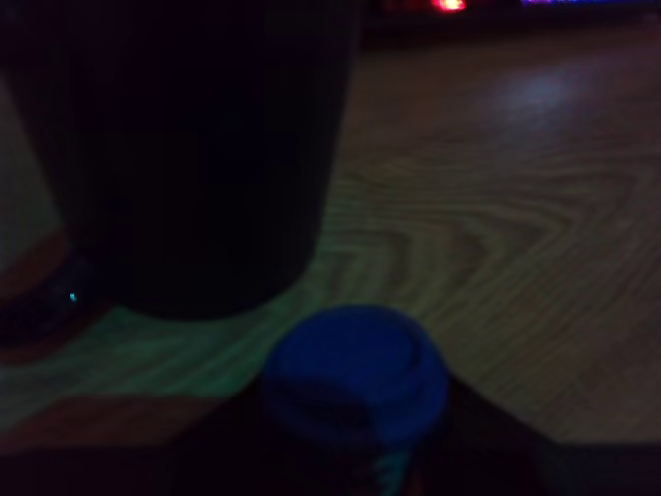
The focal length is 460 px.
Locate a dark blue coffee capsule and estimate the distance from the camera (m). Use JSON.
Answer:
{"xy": [356, 376], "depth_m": 0.084}

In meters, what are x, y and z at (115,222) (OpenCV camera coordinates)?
(-0.051, -0.007, 0.109)

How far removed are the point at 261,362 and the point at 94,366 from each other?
43mm

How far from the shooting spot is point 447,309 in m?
0.150

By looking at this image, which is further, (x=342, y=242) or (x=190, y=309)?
(x=342, y=242)

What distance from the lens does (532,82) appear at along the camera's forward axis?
9.96 inches

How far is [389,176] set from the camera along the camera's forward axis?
0.187 meters

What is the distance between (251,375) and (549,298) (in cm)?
10.3

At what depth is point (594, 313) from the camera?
158 millimetres

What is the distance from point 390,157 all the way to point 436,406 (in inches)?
5.03

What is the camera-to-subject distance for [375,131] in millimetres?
204

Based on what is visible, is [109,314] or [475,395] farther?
[109,314]

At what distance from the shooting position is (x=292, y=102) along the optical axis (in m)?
0.095

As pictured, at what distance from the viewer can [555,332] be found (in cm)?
15.0

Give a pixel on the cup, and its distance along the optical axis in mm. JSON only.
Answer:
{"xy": [206, 156], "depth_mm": 95}

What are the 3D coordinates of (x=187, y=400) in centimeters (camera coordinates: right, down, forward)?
(-3.7, 3.8, 11.9)

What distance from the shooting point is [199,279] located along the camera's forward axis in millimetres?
123

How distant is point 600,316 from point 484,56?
0.557 feet

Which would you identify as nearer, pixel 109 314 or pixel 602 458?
pixel 602 458
